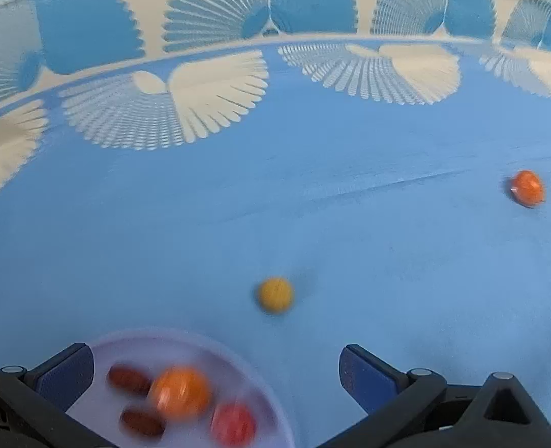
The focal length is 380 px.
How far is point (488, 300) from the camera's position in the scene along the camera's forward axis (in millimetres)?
286

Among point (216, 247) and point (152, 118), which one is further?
point (152, 118)

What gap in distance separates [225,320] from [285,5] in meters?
0.407

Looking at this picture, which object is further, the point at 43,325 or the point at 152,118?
the point at 152,118

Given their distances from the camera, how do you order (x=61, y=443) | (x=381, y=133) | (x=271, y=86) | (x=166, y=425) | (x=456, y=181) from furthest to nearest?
(x=271, y=86), (x=381, y=133), (x=456, y=181), (x=166, y=425), (x=61, y=443)

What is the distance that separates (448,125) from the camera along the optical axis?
0.410 m

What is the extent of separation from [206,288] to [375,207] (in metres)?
0.169

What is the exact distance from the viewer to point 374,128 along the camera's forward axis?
1.321 feet

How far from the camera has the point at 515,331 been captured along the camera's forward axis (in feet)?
0.879

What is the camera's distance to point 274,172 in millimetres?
366

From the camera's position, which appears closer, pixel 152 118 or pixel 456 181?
pixel 456 181

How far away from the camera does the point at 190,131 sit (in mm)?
401

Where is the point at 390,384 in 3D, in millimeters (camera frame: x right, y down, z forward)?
(35, 46, 100)

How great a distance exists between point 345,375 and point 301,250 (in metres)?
0.185

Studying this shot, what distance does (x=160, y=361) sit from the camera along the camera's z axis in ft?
0.808

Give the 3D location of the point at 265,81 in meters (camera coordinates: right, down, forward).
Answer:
(-0.009, -0.178, 0.448)

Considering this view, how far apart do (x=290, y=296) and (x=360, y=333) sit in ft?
0.200

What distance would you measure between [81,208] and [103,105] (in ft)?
0.519

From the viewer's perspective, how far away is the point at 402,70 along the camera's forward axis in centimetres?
47.0

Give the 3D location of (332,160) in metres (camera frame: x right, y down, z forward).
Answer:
(0.058, -0.063, 0.374)

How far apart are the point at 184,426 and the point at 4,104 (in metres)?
0.449

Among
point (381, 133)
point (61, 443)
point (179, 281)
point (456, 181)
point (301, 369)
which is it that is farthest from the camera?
point (381, 133)

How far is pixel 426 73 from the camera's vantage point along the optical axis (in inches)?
18.48
